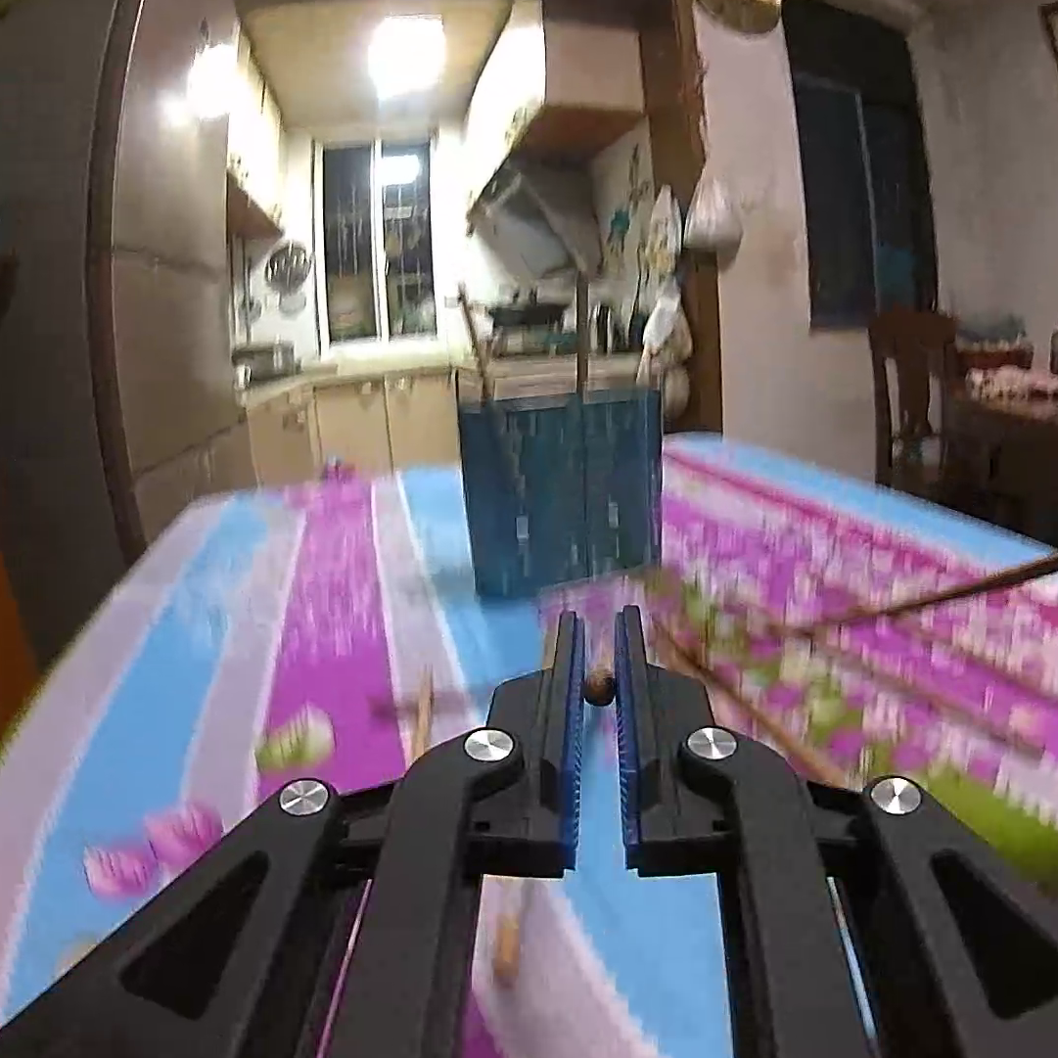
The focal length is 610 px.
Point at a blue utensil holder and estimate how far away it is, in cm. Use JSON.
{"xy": [563, 487], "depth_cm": 40.0}
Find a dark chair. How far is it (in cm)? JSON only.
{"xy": [909, 390], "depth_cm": 197.0}
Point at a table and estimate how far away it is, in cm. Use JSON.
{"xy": [1018, 630], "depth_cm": 30.6}
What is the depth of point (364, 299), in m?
3.468
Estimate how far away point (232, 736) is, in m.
0.248
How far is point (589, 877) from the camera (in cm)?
18.1
